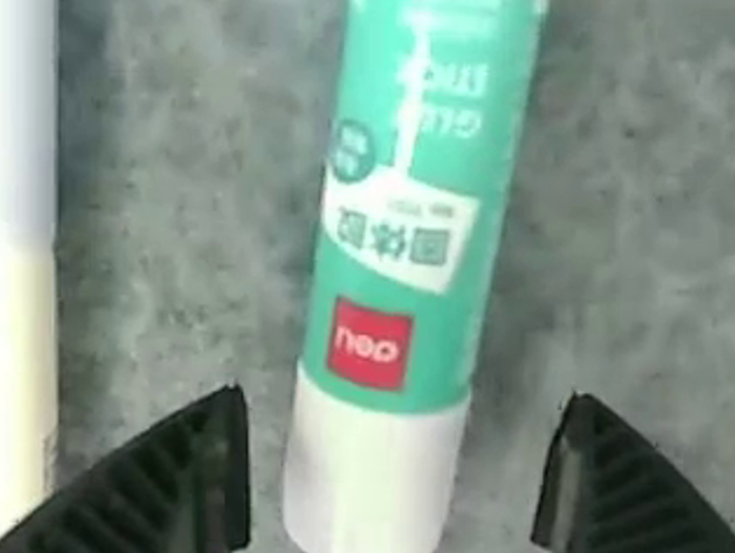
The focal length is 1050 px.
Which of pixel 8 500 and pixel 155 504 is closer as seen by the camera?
pixel 155 504

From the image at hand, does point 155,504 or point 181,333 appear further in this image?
point 181,333

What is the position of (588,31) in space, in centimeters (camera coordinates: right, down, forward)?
(2.5, -2.8, 12.2)

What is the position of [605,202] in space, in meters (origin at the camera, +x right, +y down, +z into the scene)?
(0.029, -0.009, 0.129)

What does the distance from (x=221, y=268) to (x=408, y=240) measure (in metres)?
0.030

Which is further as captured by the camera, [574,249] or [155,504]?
[574,249]

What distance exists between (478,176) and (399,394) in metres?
0.026

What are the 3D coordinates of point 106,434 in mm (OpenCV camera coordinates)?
(-34, 21, 137)

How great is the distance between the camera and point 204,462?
0.378ft

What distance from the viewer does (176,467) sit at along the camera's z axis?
0.375ft

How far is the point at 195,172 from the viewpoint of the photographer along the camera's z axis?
125mm

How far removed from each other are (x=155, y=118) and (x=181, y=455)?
0.128 ft

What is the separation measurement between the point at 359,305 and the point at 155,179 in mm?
31

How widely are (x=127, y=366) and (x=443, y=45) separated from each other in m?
0.060

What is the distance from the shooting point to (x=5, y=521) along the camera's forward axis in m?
0.130

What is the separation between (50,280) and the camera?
0.121m

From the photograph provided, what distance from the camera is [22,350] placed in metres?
0.121

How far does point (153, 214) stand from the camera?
127 millimetres

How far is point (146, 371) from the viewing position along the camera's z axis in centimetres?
13.4

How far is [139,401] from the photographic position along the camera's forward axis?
136mm
